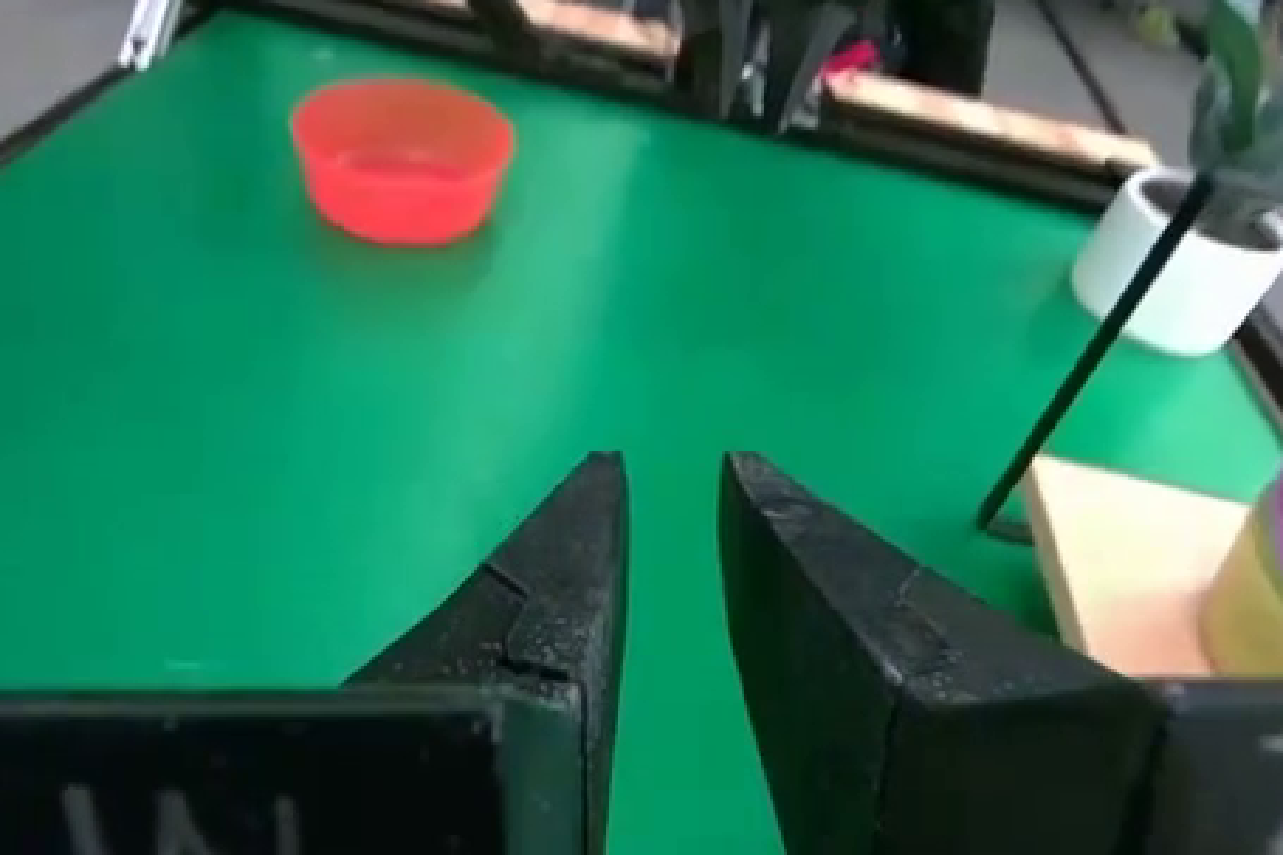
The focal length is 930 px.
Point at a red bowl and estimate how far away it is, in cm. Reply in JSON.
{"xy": [404, 142], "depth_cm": 52.0}
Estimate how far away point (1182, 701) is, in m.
0.04
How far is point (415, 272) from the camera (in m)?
0.45
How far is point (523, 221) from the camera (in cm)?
50.2
